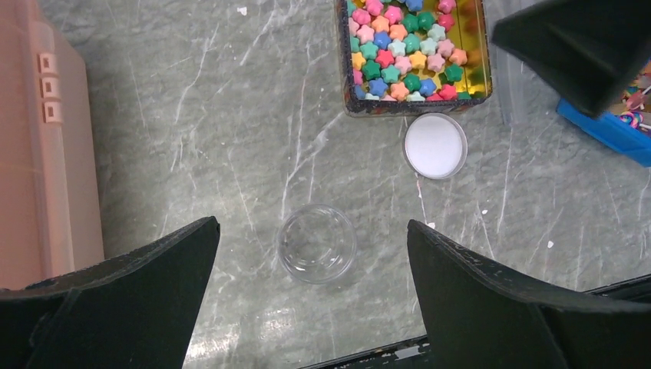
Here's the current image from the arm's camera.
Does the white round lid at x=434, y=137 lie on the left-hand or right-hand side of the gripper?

right

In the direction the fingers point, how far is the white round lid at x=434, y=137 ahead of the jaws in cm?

23.9

